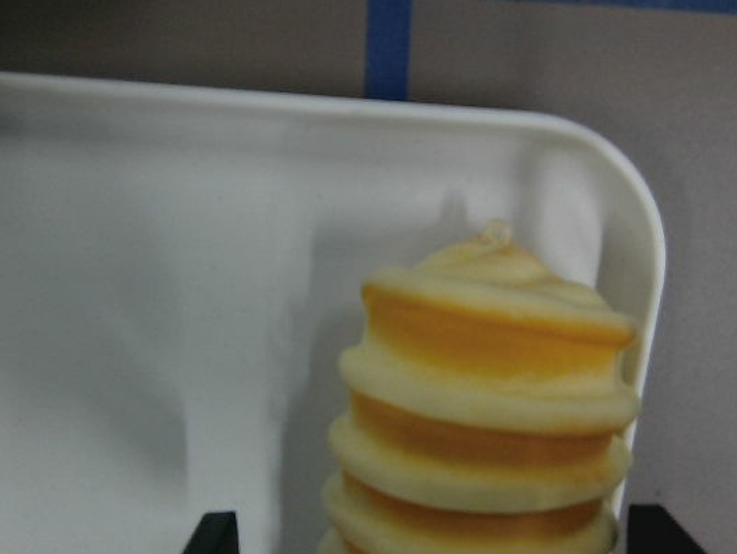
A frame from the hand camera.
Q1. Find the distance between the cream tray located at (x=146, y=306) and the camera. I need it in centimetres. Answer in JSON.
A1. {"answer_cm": 15.7}

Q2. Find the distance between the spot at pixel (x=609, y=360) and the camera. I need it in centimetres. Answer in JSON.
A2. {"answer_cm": 12.2}

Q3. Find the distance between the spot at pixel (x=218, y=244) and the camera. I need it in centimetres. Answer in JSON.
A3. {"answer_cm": 15.3}

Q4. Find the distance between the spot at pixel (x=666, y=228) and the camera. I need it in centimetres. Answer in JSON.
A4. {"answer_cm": 15.1}

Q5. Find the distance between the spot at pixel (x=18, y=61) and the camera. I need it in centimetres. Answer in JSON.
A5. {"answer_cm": 14.6}

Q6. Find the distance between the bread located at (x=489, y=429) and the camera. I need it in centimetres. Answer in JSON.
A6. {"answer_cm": 11.6}

